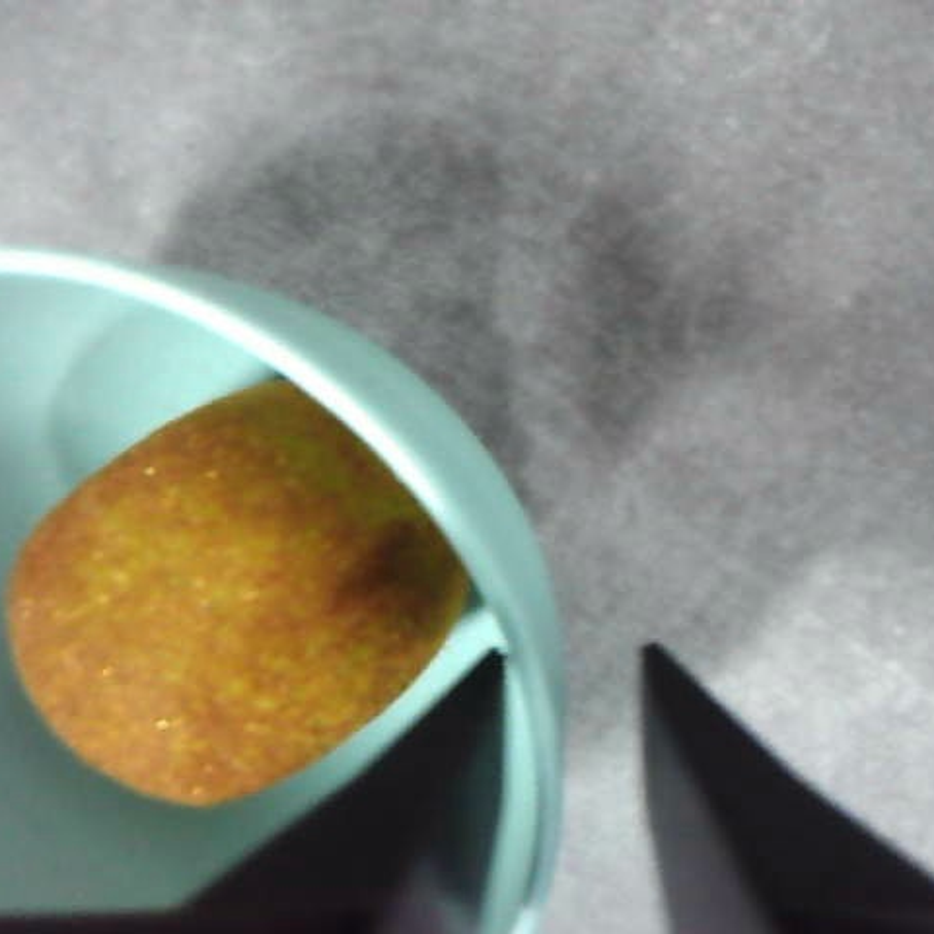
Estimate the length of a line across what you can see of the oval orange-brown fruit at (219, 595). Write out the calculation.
Physical size ≈ 5.0 cm
Edges: (117, 458), (333, 746)
Apparent size = √((333 − 117)² + (746 − 458)²) = 360 px
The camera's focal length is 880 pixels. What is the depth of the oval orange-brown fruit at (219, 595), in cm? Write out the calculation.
Distance = focal length × physical size / apparent size = 880 × 5.0 / 360 = 12.2 cm
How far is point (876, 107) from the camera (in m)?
0.122
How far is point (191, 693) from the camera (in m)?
0.118
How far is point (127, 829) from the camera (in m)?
0.160
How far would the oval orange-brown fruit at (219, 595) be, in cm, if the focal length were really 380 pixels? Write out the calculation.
Distance = focal length × physical size / apparent size = 380 × 5.0 / 360 = 5.3 cm
